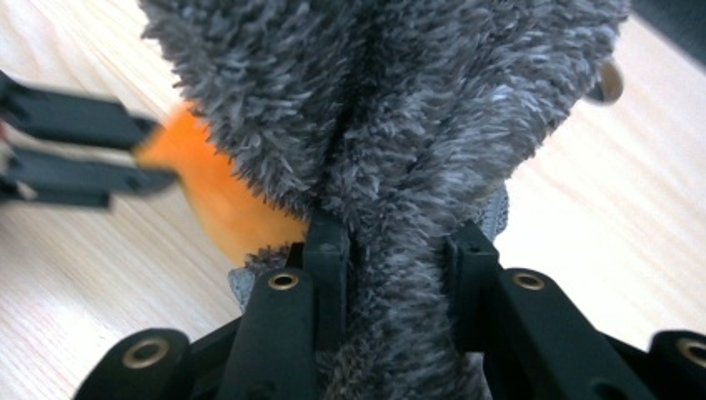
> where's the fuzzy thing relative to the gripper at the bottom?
It's between the two black jaws, above the light wood-look surface.
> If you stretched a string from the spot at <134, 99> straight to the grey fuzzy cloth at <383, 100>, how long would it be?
19 cm
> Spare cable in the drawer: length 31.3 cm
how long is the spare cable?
31.3 cm
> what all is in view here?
A grey fuzzy item, something orange, black gripper jaws and a light wood-look surface.
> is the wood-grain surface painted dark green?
No, it's a pale wood colour.
